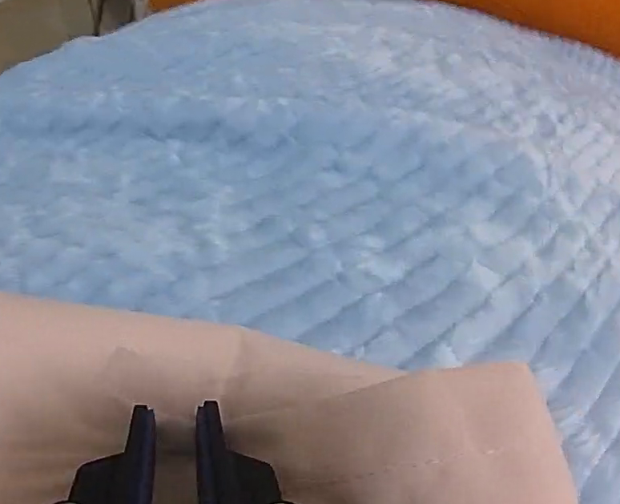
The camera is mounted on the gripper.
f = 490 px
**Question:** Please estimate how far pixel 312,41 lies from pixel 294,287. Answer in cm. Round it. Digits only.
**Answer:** 33

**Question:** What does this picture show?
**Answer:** A black two-fingered gripper is at a pinkish-beige piece of fabric lying on a fluffy, light blue ribbed blanket.

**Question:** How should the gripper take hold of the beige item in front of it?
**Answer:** Pinch a fold of it gently and lift slowly so it doesn't slip or tear.

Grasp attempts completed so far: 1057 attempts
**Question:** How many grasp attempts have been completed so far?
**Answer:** 1057 attempts

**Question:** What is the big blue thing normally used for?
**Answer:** It is normally used to keep someone warm in bed.

